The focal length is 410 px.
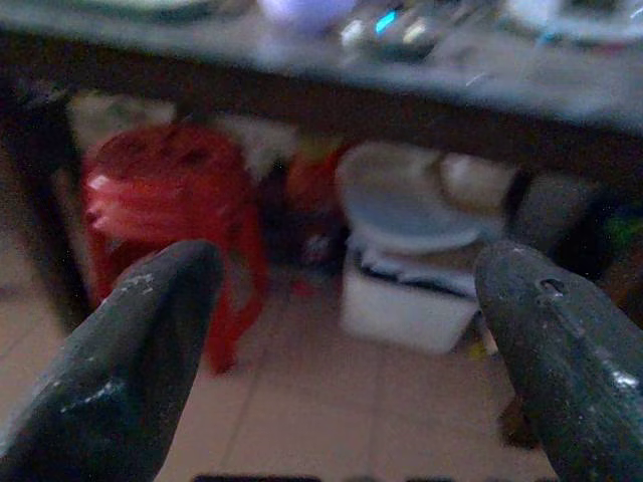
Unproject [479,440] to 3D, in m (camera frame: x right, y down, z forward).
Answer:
(0.334, 0.433, 0.881)

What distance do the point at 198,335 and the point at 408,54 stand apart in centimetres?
44.3

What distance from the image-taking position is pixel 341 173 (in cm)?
102.7

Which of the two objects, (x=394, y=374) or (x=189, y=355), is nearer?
(x=189, y=355)

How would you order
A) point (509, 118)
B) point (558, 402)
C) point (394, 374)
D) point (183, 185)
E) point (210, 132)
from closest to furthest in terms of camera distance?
point (558, 402) < point (509, 118) < point (183, 185) < point (210, 132) < point (394, 374)

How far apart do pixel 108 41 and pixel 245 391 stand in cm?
71.2

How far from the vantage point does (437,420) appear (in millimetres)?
902

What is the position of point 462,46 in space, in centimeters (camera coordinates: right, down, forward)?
(19.1, -26.9, 56.8)

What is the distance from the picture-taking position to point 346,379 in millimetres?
946

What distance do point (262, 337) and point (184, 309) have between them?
95.6 centimetres

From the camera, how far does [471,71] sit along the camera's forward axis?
467 millimetres

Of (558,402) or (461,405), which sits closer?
(558,402)

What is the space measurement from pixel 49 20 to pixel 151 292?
53.0cm

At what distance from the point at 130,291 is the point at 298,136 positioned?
97.3 cm

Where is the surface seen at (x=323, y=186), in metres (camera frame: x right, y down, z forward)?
(-0.006, -0.136, 1.034)

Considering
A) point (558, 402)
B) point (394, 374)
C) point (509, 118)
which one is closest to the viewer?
point (558, 402)

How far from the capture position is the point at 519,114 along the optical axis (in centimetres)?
42.1

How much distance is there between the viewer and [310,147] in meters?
1.010

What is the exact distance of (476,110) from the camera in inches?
16.76

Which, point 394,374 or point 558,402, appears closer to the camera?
point 558,402

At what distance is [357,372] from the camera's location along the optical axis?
96.3 cm

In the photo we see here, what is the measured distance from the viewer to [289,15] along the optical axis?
19.34 inches

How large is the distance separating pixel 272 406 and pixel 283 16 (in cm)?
74.1
